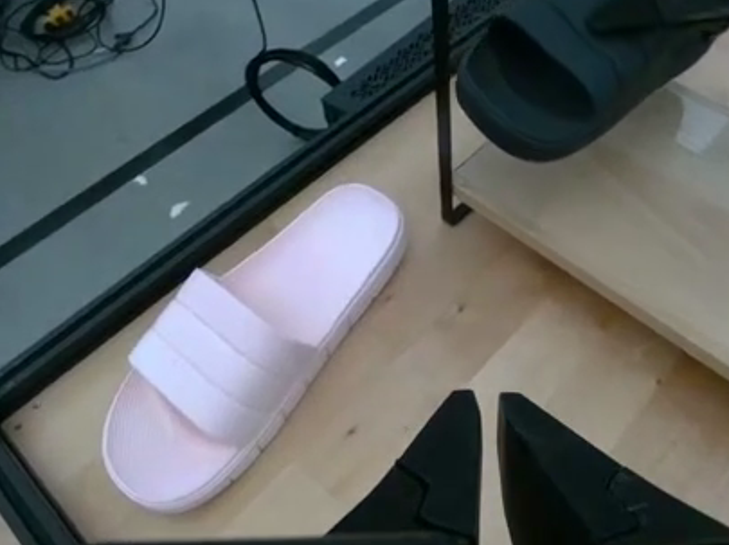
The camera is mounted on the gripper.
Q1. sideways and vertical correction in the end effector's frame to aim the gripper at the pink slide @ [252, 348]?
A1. Left: 11.3 cm and down: 7.7 cm

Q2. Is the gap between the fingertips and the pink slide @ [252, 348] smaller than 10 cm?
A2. No

